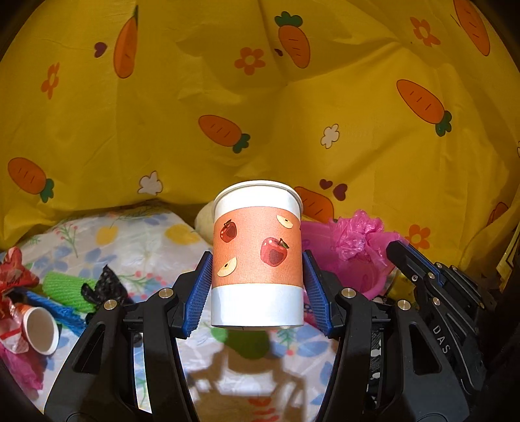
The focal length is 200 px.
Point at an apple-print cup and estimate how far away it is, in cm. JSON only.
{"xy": [257, 292], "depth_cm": 8.7}
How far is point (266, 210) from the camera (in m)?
0.110
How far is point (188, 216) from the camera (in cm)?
54.9
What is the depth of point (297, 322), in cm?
8.9
